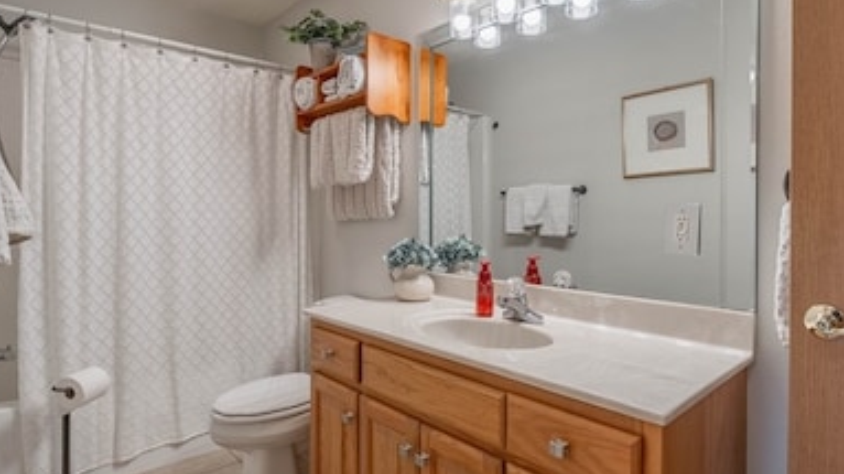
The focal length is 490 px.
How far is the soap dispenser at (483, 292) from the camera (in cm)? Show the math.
Edge pixels: (484, 259), (484, 317)
True size ≈ 20.3 cm
Size in the image = 317 - 259 = 58 px
Depth = focal length · true size / size in the image = 490 · 20.3 / 58 = 171.5 cm
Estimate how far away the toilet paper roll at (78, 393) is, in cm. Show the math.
Edge pixels: (52, 401), (108, 372)
True size ≈ 23.9 cm
Size in the image = √((108 - 52)² + (401 - 372)²) = 63 px
Depth = focal length · true size / size in the image = 490 · 23.9 / 63 = 185.9 cm
